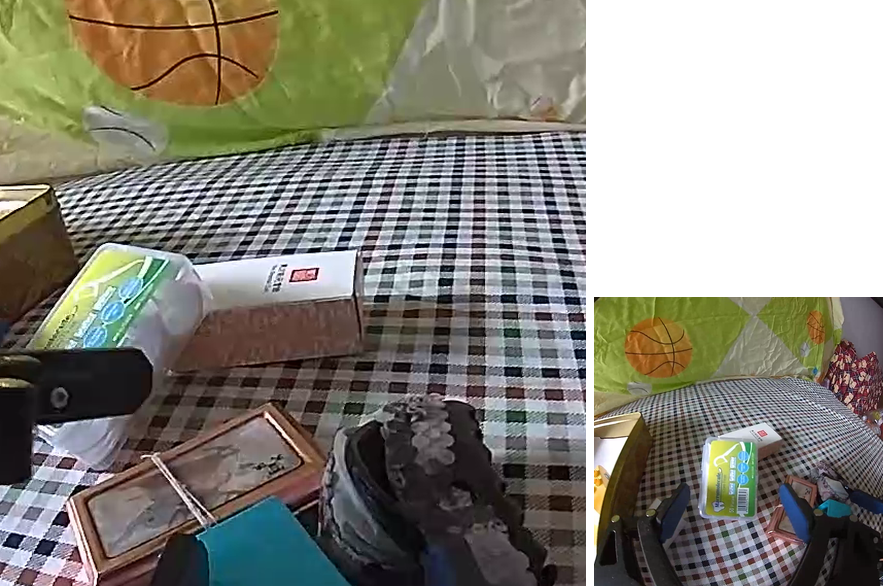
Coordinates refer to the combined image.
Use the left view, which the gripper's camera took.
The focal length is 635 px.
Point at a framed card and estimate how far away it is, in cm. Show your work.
Pixel: (193, 494)
Edges: (80, 556), (310, 435)
Span in the image = sqrt((310 - 80)**2 + (556 - 435)**2) = 260 px
Real span ~ 7.3 cm
Distance = focal length * real span / span in the image = 635 * 7.3 / 260 = 17.8 cm
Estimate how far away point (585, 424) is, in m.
0.190
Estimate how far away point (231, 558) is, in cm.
13.1
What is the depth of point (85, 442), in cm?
19.1
